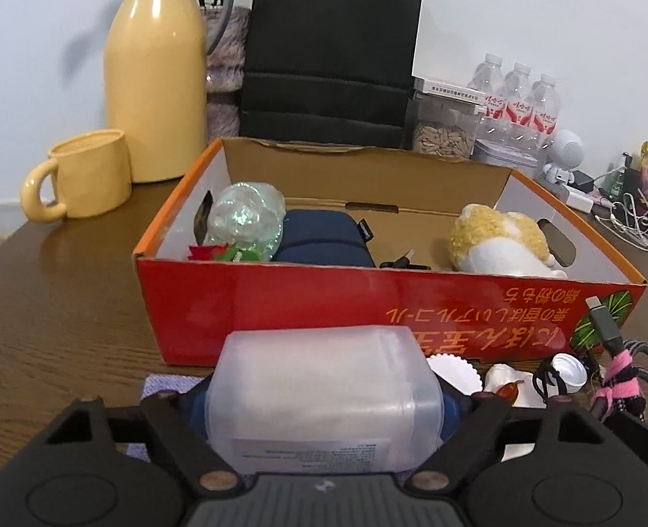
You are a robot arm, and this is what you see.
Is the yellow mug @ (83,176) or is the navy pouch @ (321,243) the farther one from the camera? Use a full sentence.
Ranking the yellow mug @ (83,176) and the navy pouch @ (321,243) by depth, the farther comes out as the yellow mug.
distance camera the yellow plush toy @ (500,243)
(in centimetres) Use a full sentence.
The yellow plush toy @ (500,243) lies at roughly 24.3cm from the camera.
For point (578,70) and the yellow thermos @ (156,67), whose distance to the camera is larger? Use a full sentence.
Out of point (578,70) and the yellow thermos @ (156,67), the one further from the camera is point (578,70).
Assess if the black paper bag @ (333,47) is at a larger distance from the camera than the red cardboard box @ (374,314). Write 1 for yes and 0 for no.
1
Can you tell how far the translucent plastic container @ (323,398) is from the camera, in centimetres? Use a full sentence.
Seen from the camera, the translucent plastic container @ (323,398) lies at a depth of 11.1cm.
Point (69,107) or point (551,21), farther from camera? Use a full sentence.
Of point (69,107) and point (551,21), the more distant from the viewpoint is point (69,107).
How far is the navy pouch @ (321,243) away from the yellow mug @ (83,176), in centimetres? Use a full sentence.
distance from the navy pouch @ (321,243) to the yellow mug @ (83,176) is roughly 26.3cm
